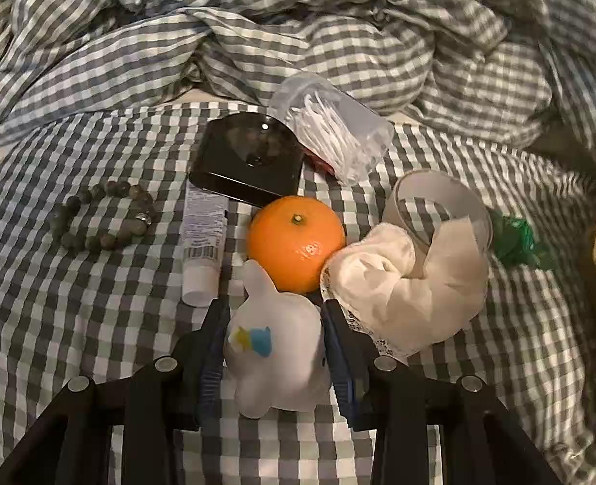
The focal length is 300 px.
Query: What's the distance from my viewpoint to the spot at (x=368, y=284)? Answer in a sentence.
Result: In camera coordinates, the spot at (x=368, y=284) has a depth of 13.3 cm.
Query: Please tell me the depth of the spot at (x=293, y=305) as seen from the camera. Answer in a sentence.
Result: From where the picture was taken, the spot at (x=293, y=305) is about 10.4 cm away.
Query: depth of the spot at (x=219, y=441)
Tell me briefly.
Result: The scene depth at the spot at (x=219, y=441) is 11.6 cm.
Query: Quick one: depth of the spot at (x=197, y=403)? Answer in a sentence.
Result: The picture puts the spot at (x=197, y=403) at a depth of 6.3 cm.
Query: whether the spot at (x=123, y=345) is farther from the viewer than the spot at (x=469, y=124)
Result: no
